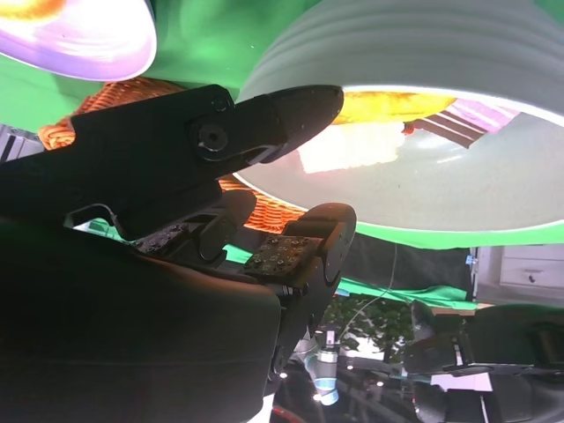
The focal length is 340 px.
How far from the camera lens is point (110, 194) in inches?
2.57

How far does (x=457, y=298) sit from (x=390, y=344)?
3.411 metres

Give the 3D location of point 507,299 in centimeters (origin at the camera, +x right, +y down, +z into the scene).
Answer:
(126.8, 51.0, 195.3)

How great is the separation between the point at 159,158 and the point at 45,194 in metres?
0.021

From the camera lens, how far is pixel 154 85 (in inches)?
12.13

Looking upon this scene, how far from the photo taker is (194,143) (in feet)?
0.246

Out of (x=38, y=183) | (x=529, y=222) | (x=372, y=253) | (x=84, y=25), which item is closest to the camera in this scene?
(x=38, y=183)

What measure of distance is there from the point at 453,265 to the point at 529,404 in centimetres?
102.8

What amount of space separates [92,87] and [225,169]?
0.350 metres

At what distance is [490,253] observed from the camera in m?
2.044

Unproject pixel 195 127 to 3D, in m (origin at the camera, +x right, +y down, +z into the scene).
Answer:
(-0.020, -0.018, 0.075)

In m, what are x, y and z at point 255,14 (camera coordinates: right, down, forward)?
(-0.020, -0.122, 0.211)

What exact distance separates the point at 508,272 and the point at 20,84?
2.285m

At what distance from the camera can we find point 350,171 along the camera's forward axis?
283 millimetres

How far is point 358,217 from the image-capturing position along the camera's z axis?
0.287 meters

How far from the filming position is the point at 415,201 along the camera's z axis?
282 millimetres

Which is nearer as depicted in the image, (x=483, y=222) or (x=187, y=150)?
(x=187, y=150)

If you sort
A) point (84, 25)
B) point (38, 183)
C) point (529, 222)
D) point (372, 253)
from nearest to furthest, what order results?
point (38, 183) < point (529, 222) < point (84, 25) < point (372, 253)

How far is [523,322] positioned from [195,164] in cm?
27.4

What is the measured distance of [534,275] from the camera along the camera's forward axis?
184.1cm

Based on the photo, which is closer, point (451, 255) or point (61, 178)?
point (61, 178)

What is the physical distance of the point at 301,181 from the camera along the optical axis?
0.261 m
